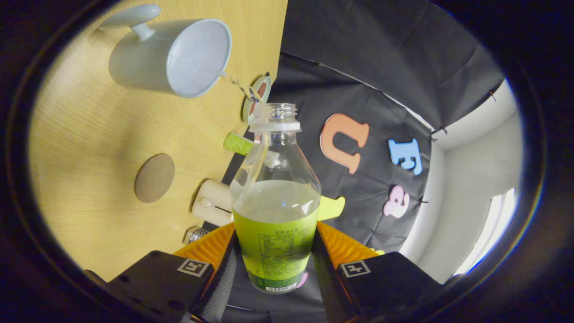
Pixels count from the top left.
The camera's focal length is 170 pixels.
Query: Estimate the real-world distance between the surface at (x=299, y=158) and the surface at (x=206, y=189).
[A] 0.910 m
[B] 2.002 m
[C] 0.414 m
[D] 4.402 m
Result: C
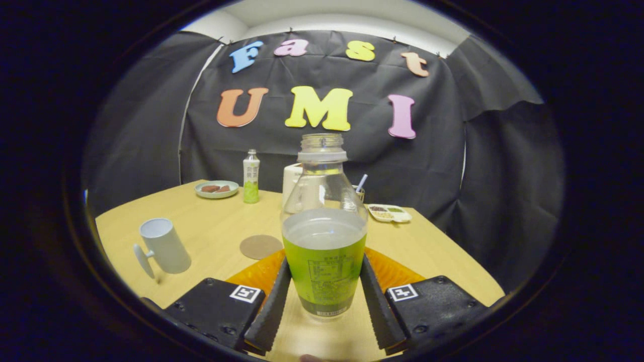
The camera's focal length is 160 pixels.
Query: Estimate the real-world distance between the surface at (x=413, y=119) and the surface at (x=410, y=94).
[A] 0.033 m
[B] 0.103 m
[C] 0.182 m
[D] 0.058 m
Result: C
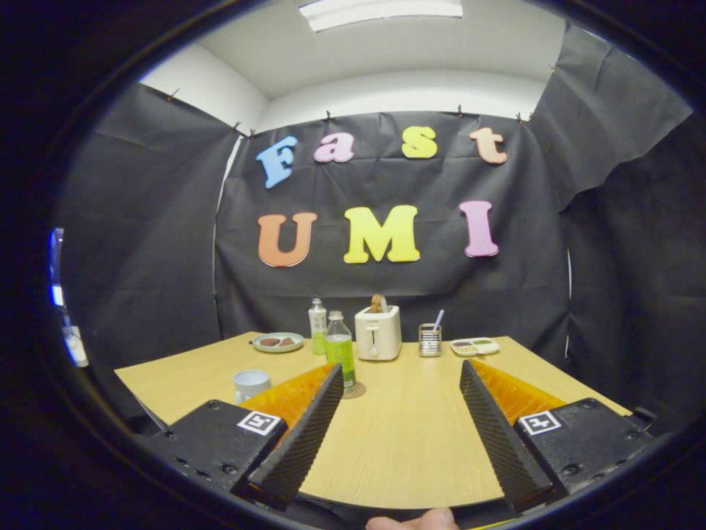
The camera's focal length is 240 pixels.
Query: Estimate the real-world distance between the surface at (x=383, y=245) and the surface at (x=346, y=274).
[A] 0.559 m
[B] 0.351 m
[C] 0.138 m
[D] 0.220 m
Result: D
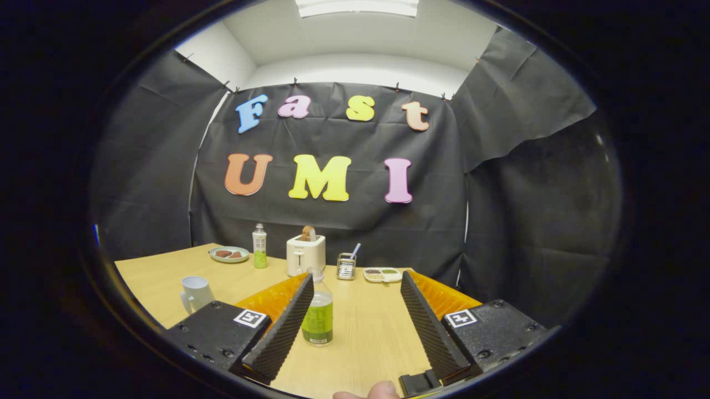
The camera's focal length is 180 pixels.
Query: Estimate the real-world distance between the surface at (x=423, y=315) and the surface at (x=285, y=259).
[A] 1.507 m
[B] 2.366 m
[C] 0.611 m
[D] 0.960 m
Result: D
